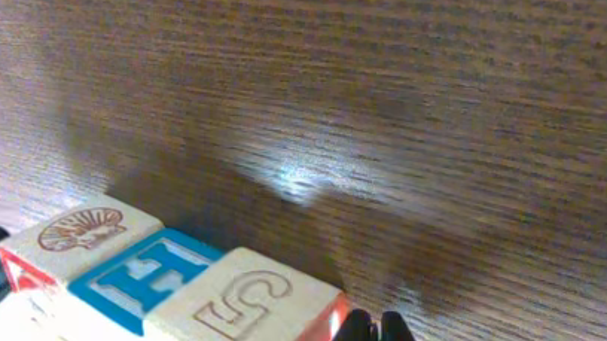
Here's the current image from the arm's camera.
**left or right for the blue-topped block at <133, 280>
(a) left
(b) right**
a

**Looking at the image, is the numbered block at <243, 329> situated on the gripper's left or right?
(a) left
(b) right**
a

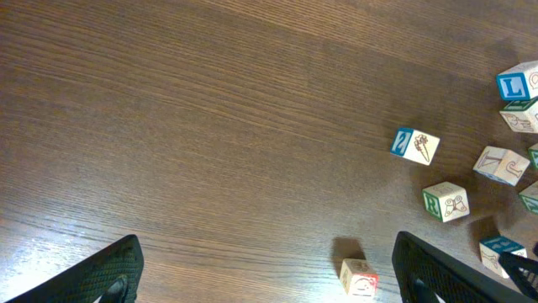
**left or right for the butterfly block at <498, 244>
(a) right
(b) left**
a

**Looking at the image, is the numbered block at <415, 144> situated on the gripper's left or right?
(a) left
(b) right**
b

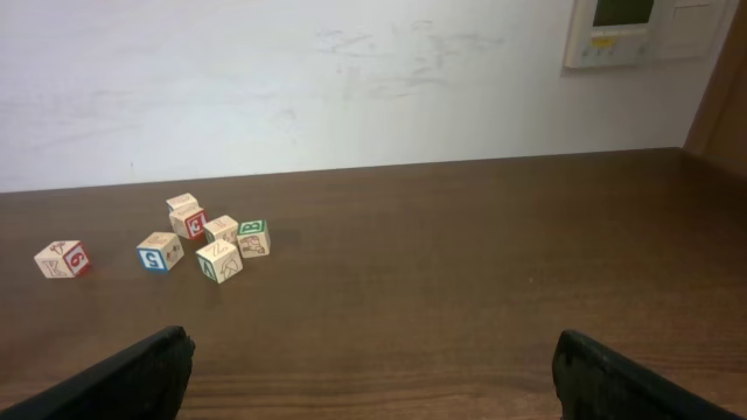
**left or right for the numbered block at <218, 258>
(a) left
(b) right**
a

